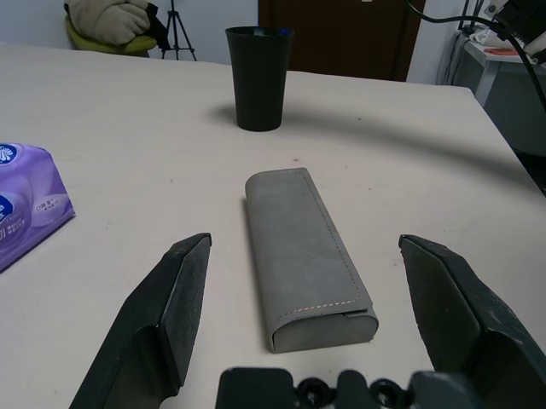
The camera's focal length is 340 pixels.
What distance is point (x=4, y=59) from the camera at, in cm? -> 75.4 centimeters
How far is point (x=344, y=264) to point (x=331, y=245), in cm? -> 1.7 centimeters
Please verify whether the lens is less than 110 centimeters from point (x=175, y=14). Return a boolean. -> false
